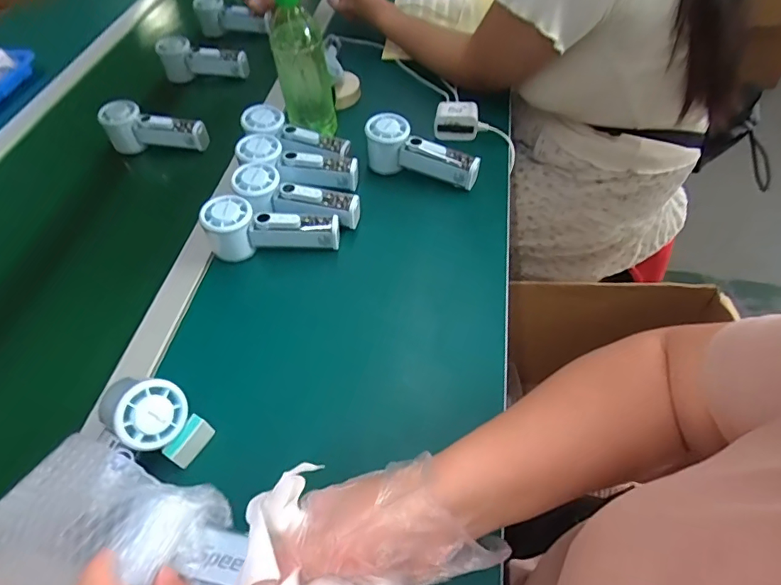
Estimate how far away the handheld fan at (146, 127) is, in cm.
73.1
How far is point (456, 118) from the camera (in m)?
0.67
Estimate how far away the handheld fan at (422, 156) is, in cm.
61.9
